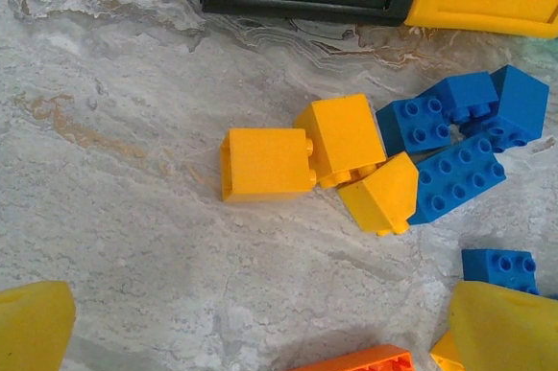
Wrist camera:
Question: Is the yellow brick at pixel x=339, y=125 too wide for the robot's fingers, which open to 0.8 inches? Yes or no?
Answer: Yes.

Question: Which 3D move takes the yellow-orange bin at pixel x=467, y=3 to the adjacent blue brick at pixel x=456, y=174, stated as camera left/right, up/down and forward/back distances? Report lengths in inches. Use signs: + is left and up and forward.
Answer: [0, -4, 0]

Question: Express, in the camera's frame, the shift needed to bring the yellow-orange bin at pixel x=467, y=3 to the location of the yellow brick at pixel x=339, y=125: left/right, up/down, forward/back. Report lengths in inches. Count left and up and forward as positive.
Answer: [3, -3, -1]

